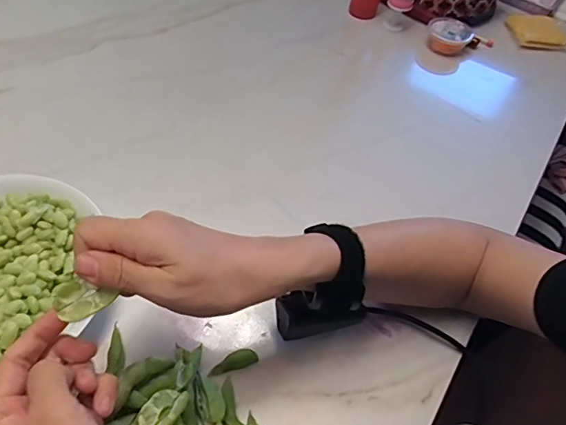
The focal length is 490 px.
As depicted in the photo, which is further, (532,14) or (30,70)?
(532,14)

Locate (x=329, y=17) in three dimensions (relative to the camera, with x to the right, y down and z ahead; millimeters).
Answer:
(73, -304, 745)

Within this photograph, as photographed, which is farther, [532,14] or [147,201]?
[532,14]

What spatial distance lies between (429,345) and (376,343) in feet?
0.159

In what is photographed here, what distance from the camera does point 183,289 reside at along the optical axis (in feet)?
0.920

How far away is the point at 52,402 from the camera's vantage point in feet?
0.836

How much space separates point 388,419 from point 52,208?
334 millimetres

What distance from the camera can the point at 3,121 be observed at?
1.742 ft

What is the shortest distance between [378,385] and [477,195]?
0.489m

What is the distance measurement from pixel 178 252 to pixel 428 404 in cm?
25.2

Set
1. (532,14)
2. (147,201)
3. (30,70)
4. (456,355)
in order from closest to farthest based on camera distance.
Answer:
(456,355)
(147,201)
(30,70)
(532,14)

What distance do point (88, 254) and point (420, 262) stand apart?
239 millimetres

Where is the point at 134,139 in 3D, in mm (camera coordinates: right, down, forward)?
(-172, -84, 544)

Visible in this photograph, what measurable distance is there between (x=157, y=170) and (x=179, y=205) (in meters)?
0.055

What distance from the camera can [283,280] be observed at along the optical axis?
313mm

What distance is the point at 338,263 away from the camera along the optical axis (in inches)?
13.31

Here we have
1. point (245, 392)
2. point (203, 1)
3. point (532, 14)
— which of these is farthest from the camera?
point (532, 14)

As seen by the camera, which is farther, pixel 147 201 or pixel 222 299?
pixel 147 201

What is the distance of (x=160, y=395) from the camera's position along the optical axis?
34.4 centimetres

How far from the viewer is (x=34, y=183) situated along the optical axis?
1.456 feet

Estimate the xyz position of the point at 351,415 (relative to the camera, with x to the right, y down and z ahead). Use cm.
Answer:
(5.2, 15.6, 39.5)

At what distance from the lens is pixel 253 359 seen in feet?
1.331

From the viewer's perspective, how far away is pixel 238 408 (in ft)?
1.257
